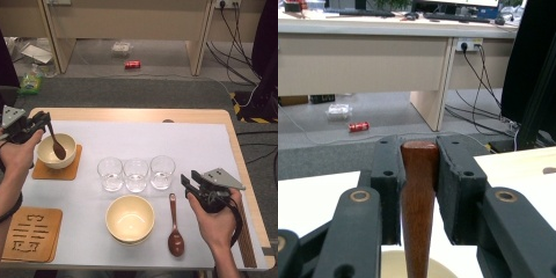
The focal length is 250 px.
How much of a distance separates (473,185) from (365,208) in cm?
3.3

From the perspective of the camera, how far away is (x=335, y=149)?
1.577 m

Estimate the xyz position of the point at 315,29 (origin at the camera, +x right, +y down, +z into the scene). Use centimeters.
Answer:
(-52.6, -56.7, 125.6)

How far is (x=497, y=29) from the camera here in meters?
1.591

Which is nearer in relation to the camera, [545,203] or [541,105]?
[545,203]

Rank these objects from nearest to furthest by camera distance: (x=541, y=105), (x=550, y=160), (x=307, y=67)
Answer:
(x=550, y=160)
(x=307, y=67)
(x=541, y=105)

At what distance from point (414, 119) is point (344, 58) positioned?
820mm

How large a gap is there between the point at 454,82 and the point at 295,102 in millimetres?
1322

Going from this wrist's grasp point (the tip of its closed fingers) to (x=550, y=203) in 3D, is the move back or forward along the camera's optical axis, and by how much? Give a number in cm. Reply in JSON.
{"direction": "forward", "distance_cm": 27.3}

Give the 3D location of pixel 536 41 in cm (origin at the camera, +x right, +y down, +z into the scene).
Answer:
(64.9, -53.4, 141.8)

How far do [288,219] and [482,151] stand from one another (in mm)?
1565

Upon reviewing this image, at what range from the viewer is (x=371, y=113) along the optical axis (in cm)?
205.8

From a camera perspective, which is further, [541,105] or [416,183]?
[541,105]

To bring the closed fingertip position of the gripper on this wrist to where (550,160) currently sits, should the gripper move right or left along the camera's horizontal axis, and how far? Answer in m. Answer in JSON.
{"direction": "right", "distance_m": 0.268}

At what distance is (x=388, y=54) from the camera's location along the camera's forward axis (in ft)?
4.879

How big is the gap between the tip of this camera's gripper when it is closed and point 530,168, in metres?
0.441

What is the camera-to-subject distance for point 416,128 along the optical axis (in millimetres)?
1927

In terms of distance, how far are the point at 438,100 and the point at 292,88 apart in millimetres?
960

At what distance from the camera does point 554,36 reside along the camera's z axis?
135.1 cm

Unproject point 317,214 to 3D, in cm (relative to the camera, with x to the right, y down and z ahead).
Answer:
(-13.0, 9.9, 31.7)

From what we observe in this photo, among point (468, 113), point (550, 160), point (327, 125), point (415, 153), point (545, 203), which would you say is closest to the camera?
point (415, 153)

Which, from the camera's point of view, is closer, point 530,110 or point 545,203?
point 545,203

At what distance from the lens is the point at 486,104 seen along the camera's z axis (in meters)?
2.411

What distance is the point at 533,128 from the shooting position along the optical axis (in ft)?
5.153

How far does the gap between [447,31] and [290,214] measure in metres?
1.436

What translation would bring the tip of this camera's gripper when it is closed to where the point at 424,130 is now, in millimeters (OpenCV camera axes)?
(52, -74, 1815)

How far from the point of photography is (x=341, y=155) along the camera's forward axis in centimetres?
152.2
